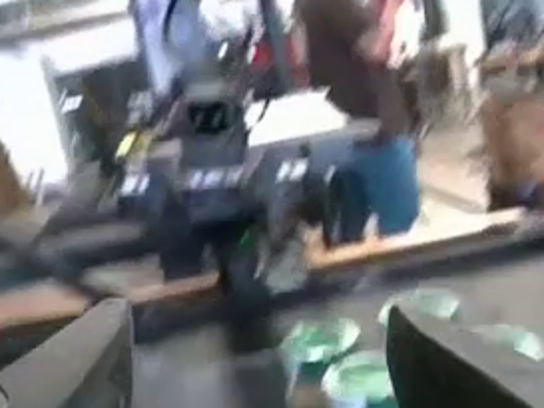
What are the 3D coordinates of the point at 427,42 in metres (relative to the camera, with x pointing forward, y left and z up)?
(4.707, -1.069, 1.130)

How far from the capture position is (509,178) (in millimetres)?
2863

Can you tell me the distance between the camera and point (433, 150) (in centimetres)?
485.8

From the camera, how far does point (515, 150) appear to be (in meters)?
2.820

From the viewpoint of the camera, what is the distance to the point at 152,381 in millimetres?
429

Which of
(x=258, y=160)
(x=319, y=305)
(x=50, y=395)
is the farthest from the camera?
(x=319, y=305)

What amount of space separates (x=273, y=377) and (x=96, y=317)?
1.191 ft

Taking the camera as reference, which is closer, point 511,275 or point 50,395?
point 50,395

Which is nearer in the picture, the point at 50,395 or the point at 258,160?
the point at 50,395

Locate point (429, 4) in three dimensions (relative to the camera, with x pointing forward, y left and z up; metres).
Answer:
(4.659, -1.072, 1.382)

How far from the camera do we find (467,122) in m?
4.770

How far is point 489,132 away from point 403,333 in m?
2.949

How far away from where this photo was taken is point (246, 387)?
0.440 m

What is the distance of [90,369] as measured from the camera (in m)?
0.080

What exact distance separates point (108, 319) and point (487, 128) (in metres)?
2.976

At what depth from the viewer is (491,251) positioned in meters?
0.840

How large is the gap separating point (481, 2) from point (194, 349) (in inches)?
177.43

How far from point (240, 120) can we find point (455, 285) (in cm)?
31.3

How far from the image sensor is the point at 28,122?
4187 millimetres

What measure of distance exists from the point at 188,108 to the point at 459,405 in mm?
561

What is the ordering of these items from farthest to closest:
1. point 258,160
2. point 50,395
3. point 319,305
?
1. point 319,305
2. point 258,160
3. point 50,395

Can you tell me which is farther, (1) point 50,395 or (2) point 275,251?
(2) point 275,251

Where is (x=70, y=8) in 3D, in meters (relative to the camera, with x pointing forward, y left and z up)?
(4.162, 1.335, 1.288)
